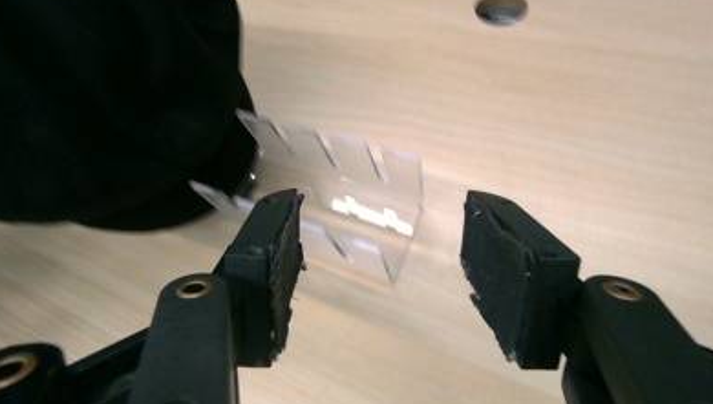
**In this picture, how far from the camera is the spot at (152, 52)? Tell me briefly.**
The camera is separated from the spot at (152, 52) by 19.6 cm.

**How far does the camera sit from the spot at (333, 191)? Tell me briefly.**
The spot at (333, 191) has a depth from the camera of 33.1 cm.

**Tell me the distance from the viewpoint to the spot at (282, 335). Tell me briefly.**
From the lens, the spot at (282, 335) is about 8.2 cm away.

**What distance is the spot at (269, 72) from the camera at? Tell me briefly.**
In this image, the depth of the spot at (269, 72) is roughly 40.7 cm.

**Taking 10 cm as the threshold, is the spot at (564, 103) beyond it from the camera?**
yes

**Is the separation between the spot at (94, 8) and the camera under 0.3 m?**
yes

